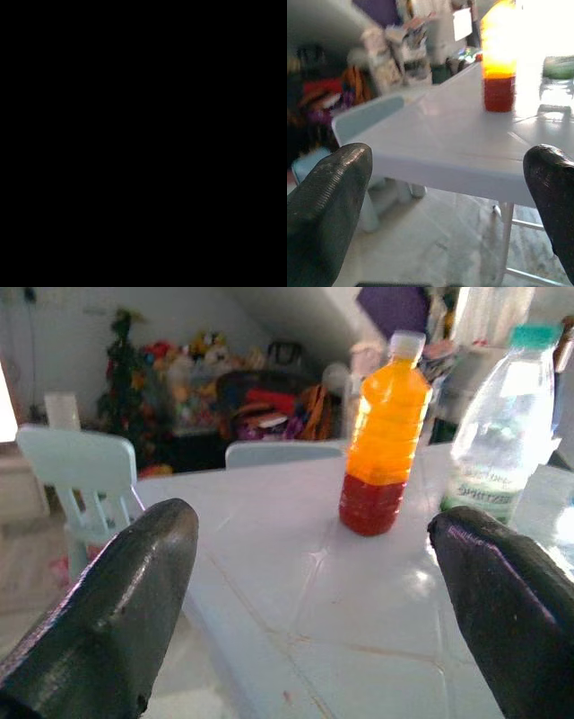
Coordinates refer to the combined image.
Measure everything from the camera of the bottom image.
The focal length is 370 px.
- Can you estimate how wide the orange bottle at x=384, y=436 actually is?
(A) 6.1 cm
(B) 1.4 cm
(C) 2.9 cm
(D) 0.7 cm
- (A)
- Longest visible extent of the orange bottle at x=384, y=436?
(A) 11.6 cm
(B) 58.1 cm
(C) 19.8 cm
(D) 33.9 cm
- (C)
